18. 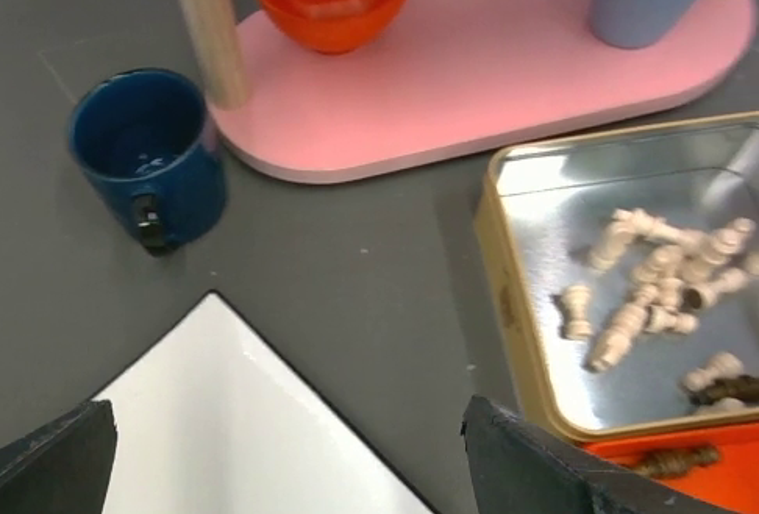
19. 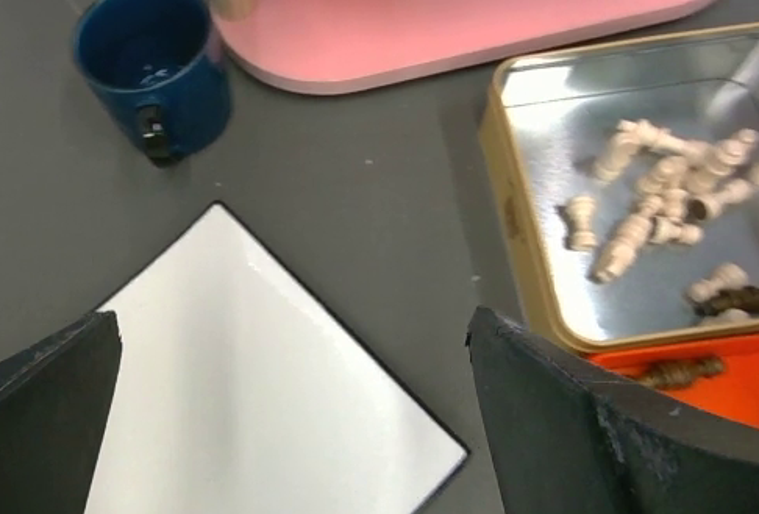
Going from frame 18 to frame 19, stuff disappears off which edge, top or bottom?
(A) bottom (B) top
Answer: B
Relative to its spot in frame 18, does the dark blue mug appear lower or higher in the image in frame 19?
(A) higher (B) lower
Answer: A
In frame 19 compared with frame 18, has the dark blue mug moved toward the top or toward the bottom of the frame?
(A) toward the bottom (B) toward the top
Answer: B
